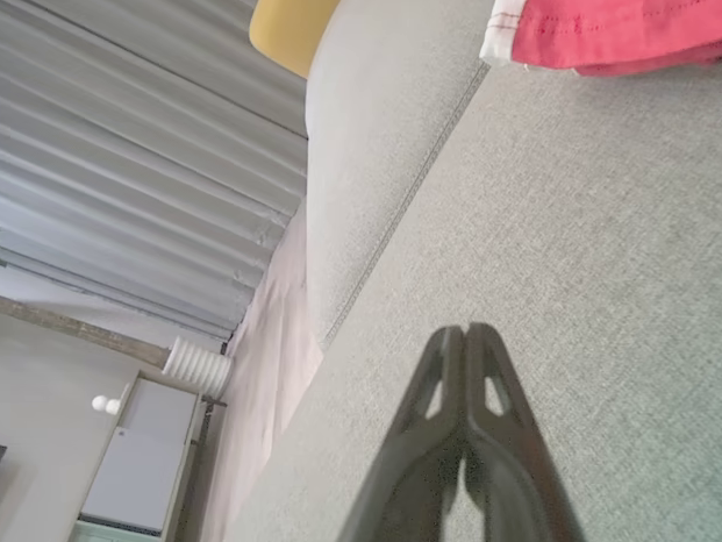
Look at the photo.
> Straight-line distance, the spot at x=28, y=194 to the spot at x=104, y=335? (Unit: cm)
99.3 cm
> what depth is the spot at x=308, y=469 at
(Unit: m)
0.364 m
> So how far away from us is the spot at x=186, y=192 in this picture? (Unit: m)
3.875 m
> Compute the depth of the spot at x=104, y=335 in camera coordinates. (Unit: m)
3.608 m
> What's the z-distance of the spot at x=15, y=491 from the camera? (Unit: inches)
103.7 in
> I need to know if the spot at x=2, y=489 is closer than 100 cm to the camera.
Nope
